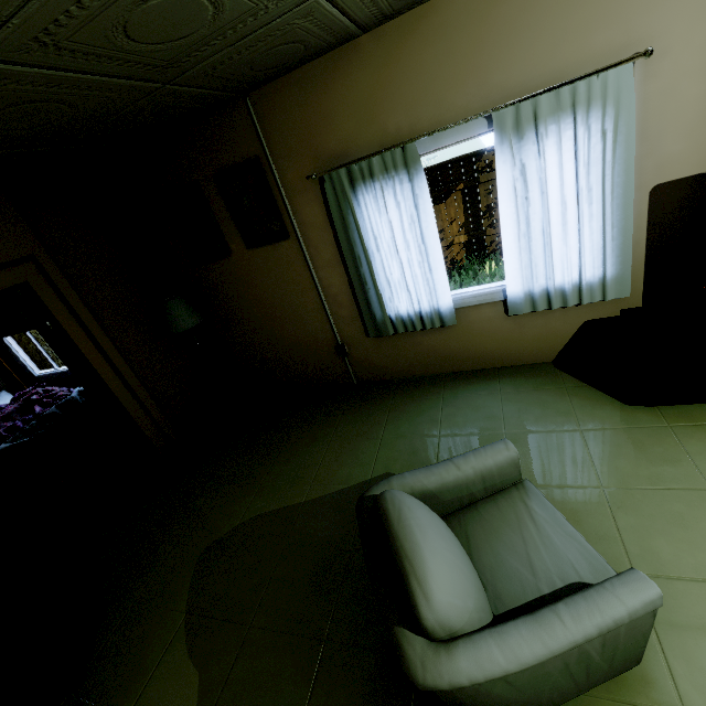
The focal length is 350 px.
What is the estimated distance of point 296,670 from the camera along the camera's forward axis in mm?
1809

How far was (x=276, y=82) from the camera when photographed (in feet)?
8.74

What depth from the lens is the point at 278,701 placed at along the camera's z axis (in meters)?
1.72

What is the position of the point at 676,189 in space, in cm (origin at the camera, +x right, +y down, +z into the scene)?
(218, -110, 238)

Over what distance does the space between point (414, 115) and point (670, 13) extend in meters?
1.47

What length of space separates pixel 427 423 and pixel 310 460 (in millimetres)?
1083

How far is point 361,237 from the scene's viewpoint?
3055 millimetres

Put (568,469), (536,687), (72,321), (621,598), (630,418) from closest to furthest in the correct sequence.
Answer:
(621,598) → (536,687) → (568,469) → (630,418) → (72,321)

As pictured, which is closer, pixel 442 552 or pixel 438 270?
pixel 442 552

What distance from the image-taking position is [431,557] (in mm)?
1208

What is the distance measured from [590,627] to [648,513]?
1.22 m

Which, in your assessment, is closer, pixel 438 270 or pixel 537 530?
pixel 537 530

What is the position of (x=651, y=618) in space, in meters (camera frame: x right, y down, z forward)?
(0.99, 0.88, 1.18)

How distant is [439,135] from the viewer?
2559mm

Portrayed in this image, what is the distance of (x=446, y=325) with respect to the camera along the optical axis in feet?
10.8

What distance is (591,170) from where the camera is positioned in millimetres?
2396

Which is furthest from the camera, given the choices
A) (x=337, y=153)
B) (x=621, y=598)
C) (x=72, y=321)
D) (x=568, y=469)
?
(x=72, y=321)

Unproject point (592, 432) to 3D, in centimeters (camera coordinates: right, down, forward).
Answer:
(167, 56, 246)

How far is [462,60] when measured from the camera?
232 centimetres

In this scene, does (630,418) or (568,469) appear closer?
(568,469)

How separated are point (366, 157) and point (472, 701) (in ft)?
10.1

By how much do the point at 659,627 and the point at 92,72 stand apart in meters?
3.51

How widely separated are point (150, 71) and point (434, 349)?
2.88 meters
